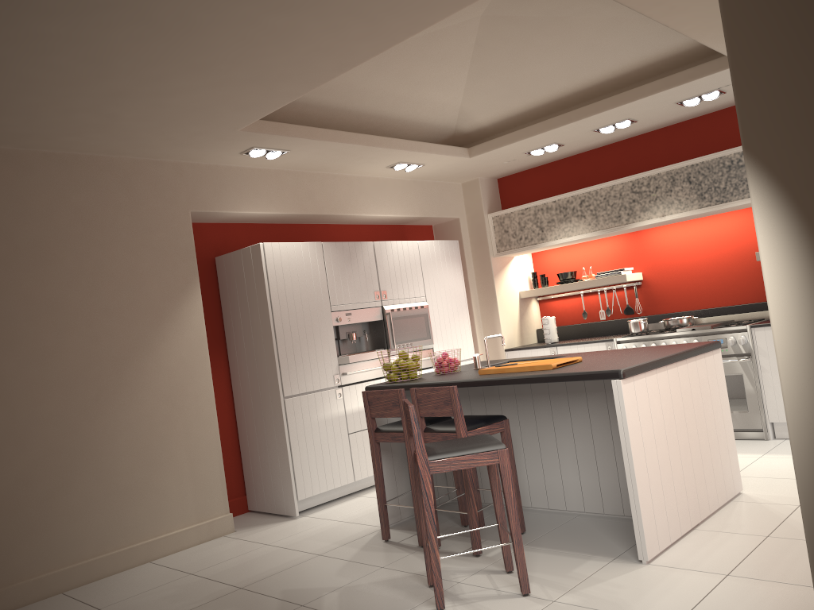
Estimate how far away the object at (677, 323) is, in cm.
711.1
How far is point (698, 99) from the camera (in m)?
5.95
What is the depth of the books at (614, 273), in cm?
768.2
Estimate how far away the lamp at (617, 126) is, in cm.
656.0
